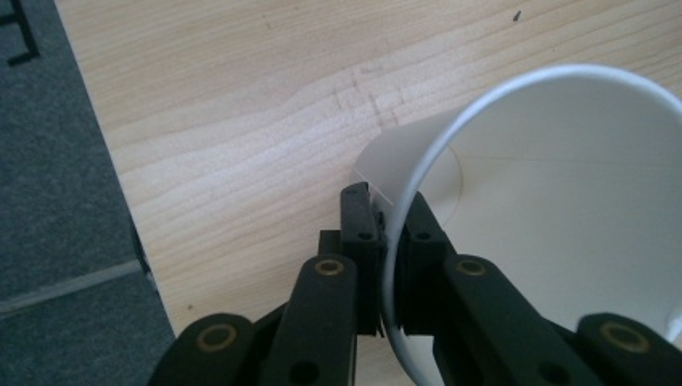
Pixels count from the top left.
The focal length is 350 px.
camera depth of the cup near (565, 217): 15.3 centimetres
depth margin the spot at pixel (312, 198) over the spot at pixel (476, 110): 12.1 centimetres
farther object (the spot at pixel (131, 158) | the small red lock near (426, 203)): not in view
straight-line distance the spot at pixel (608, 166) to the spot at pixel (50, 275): 111.7 centimetres
